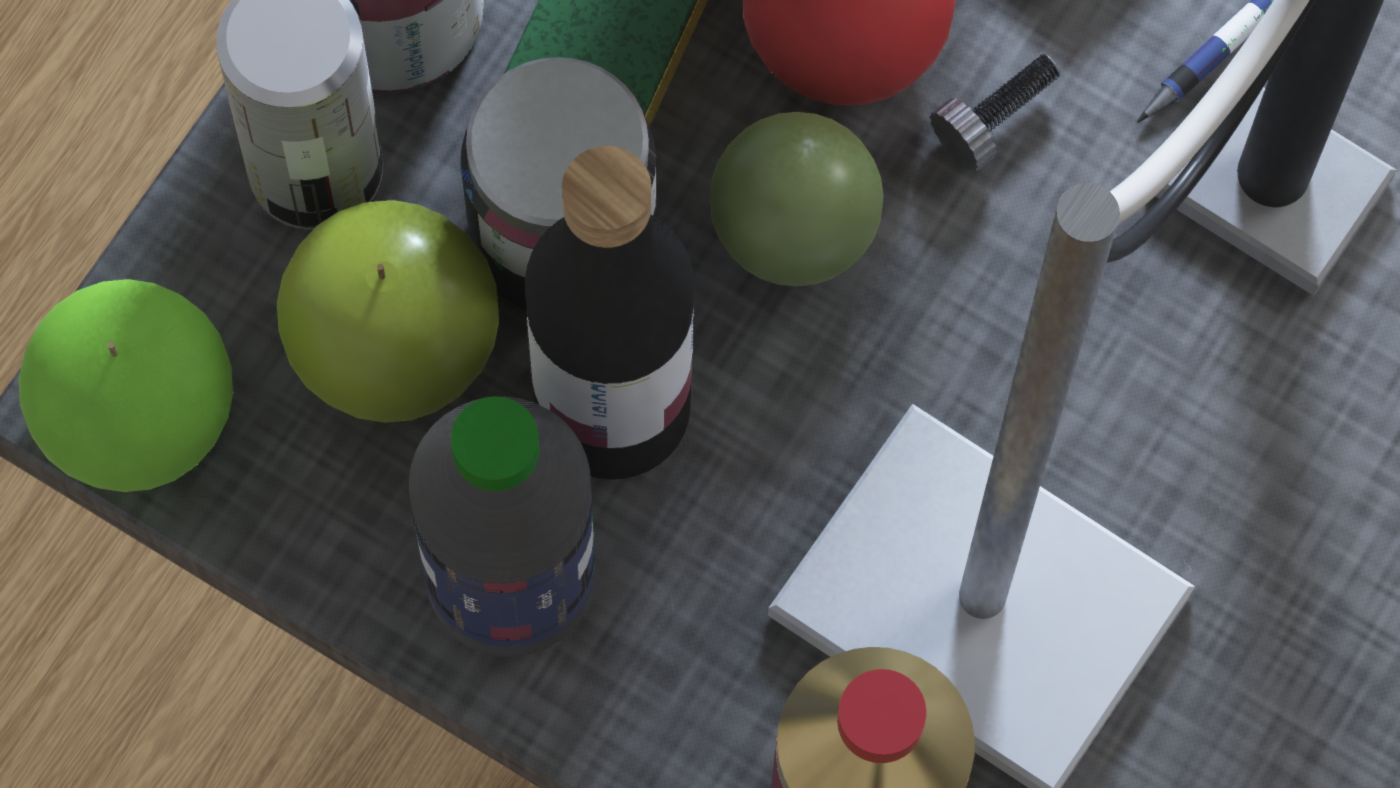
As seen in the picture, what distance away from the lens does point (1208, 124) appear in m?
1.31

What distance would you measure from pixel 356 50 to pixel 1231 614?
394mm

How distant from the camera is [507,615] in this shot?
5.020 feet

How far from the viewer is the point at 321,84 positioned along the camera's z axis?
59.63 inches

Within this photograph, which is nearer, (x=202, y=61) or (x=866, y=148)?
(x=866, y=148)

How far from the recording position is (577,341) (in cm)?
147.1

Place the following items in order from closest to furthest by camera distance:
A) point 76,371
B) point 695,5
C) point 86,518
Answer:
point 76,371, point 695,5, point 86,518

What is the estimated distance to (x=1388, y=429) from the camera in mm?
1618

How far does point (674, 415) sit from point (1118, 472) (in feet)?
0.58

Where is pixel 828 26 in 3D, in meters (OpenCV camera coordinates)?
(0.049, -0.140, 1.594)

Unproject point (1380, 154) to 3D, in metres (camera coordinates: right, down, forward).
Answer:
(0.269, -0.094, 1.654)

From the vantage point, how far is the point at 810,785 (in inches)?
57.49

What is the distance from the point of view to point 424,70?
164.0 cm

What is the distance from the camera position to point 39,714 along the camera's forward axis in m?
2.37

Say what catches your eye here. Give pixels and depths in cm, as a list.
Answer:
- can (301,106): 151.6 cm
- ball (796,199): 157.6 cm

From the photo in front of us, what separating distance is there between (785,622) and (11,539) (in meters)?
0.92

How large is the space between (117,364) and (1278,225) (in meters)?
0.45

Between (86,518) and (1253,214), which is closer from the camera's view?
(1253,214)
